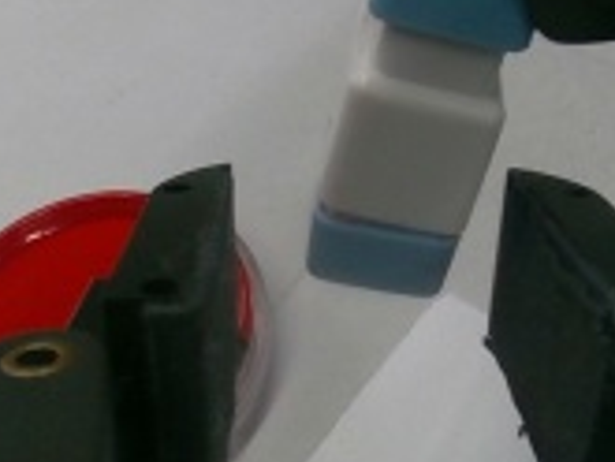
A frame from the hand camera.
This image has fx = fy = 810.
The camera sees pixel x=273, y=16 at a depth of 10.7 inches.
Comparing pixel x=601, y=210 with pixel x=13, y=42, the nearer to the camera is pixel x=601, y=210.
Straight-line distance, pixel x=13, y=42 to pixel x=456, y=374: 7.4 inches.
